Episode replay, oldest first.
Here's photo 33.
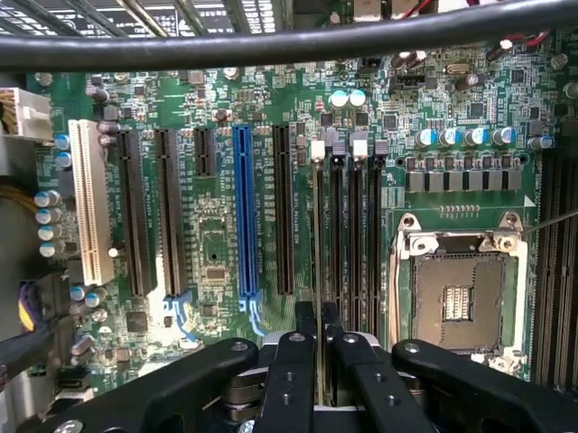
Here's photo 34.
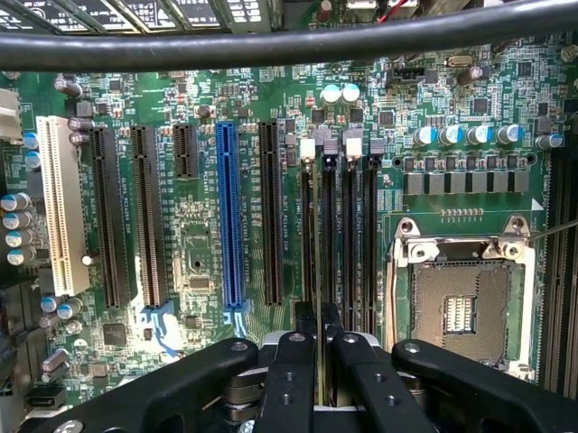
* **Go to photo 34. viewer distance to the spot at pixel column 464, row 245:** 18.1 cm
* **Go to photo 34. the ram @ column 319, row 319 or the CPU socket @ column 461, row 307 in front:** The ram
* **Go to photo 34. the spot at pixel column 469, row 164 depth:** 17.6 cm
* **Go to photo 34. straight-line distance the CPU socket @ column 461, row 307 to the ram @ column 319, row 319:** 8.9 cm
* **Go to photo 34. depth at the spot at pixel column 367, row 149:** 17.6 cm
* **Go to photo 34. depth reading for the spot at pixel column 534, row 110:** 17.3 cm
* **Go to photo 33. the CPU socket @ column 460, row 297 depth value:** 19.9 cm
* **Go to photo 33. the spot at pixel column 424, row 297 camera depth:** 19.8 cm
